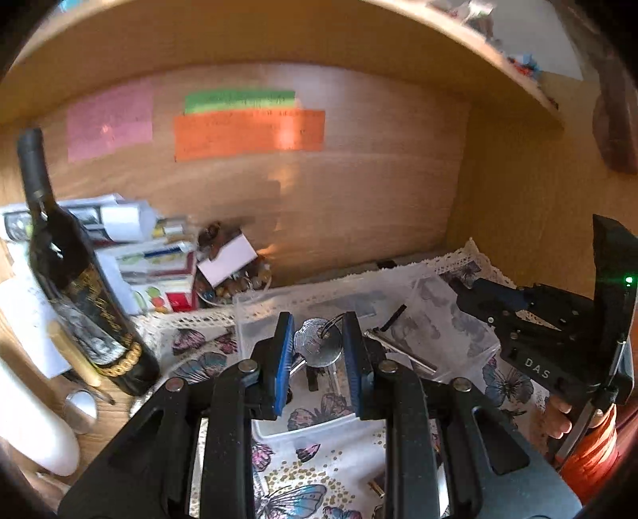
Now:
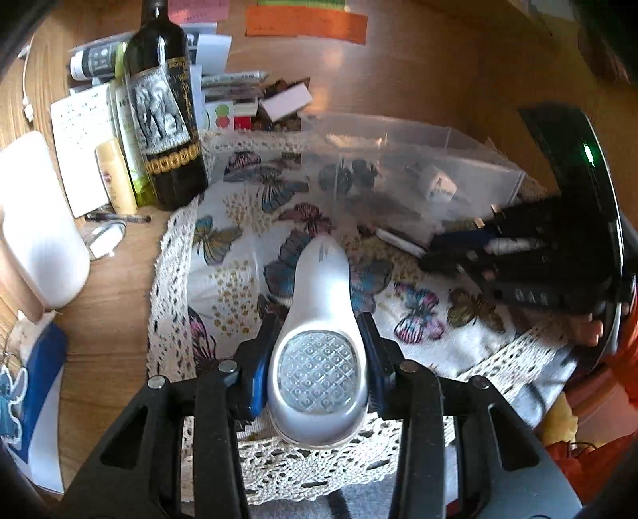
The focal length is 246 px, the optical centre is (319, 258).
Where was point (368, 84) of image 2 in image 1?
[328, 204]
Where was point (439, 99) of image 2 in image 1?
[415, 200]
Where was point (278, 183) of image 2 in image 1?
hidden
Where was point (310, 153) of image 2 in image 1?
[258, 323]
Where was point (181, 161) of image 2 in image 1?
[124, 369]
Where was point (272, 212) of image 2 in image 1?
hidden
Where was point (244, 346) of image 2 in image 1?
on the gripper
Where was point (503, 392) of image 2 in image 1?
out of view
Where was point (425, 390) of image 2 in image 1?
on the gripper
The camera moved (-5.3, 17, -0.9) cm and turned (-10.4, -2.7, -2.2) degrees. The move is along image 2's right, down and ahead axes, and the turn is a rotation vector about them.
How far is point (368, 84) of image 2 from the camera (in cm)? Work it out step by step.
Match in image 1: (328, 204)
Lens distortion: too large to triangulate
Depth by eye ≈ 36.5 cm
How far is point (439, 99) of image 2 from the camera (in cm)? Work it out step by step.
Match in image 1: (415, 200)
Lens distortion: too large to triangulate
Depth by eye ≈ 40.7 cm
